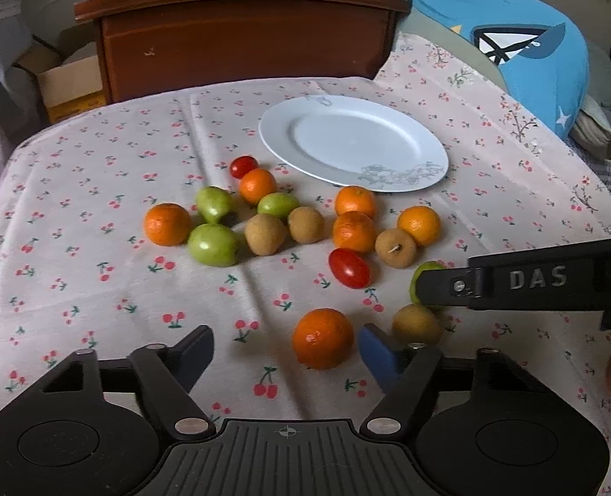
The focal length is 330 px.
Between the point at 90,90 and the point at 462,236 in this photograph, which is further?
the point at 90,90

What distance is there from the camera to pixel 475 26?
0.318 meters

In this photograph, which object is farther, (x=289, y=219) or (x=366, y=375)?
(x=289, y=219)

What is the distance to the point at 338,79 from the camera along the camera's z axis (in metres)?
0.476

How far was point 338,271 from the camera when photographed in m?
0.203

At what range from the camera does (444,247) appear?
245 mm

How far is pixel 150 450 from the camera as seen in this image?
4.8 cm

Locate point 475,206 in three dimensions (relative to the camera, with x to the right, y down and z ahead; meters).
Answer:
(0.166, -0.041, 0.288)

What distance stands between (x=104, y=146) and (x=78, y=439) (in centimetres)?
34.9

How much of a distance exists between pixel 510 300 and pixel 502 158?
1.134 feet

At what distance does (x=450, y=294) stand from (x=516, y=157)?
303 mm

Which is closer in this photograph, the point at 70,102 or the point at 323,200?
the point at 323,200

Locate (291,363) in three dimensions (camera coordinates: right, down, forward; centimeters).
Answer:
(-0.7, 6.2, 16.9)

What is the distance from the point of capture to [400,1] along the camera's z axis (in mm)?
395

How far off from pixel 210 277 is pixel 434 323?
0.139 metres

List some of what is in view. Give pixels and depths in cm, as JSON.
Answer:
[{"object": "cardboard box", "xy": [68, 84], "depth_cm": 40.0}, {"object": "empty white plate", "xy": [275, 141], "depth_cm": 30.6}, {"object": "cherry-print tablecloth", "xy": [90, 211], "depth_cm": 23.3}, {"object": "blue cushion", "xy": [529, 58], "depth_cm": 26.6}, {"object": "brown wooden cabinet", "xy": [244, 36], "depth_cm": 38.3}, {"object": "brown fruit", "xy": [415, 323], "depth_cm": 17.1}]

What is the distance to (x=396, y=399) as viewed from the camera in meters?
0.072

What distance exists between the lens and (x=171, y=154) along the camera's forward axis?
29.8 cm
